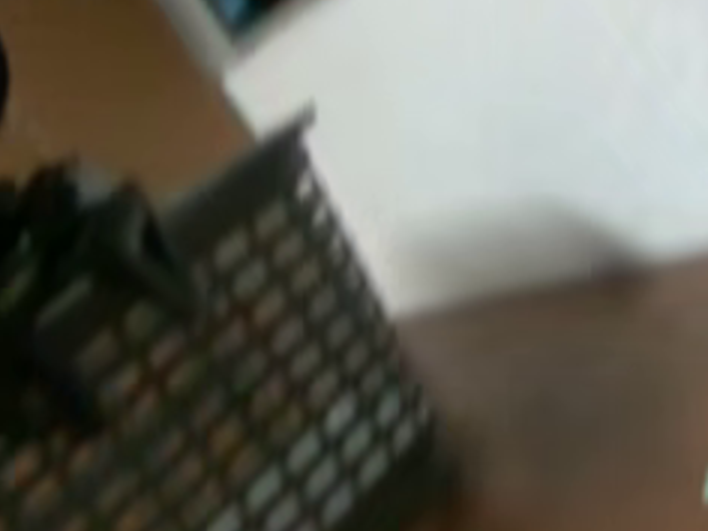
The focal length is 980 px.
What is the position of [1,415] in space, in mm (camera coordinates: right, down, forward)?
(-176, 74, 505)

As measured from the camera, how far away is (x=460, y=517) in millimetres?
666

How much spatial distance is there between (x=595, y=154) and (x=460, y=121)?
14.9cm

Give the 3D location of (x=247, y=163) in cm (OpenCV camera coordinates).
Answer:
(-6.9, -6.8, 63.7)

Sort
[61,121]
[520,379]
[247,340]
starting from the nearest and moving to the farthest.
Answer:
[247,340] < [520,379] < [61,121]

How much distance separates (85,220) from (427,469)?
35.2cm

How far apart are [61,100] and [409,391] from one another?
0.580m

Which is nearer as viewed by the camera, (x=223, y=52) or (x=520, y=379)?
(x=520, y=379)

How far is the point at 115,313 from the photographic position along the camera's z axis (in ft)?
1.939

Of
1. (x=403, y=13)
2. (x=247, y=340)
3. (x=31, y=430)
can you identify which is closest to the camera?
(x=31, y=430)

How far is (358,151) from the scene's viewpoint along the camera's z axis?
1068mm

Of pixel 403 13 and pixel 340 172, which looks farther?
pixel 340 172

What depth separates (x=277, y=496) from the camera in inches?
25.38

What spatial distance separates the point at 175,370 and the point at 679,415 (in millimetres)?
311

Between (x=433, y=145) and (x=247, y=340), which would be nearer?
(x=247, y=340)

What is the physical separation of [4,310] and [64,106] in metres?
0.671

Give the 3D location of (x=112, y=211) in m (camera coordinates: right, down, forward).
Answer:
(-0.114, -0.026, 0.464)

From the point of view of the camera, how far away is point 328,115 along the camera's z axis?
1.071 m

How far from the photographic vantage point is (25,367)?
51.9 cm

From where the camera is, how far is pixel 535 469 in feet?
2.171

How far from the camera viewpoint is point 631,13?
2.369 feet

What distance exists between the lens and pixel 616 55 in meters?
0.756

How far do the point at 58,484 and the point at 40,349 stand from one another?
81 millimetres
